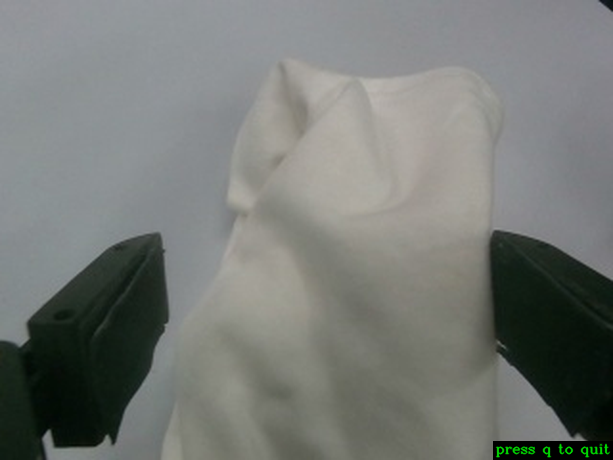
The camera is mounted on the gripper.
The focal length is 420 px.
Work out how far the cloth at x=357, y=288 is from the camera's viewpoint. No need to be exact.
around 9 cm
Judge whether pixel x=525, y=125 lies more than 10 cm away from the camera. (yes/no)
yes
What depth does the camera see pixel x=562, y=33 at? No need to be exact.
around 34 cm
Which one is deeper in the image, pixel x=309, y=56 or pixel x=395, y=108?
pixel x=309, y=56
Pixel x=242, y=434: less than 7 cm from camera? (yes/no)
no
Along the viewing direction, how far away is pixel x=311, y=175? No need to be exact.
around 10 cm
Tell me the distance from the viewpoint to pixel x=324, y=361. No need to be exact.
around 9 cm
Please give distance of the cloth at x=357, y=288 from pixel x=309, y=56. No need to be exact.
around 19 cm
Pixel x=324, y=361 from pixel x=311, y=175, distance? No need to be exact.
around 4 cm
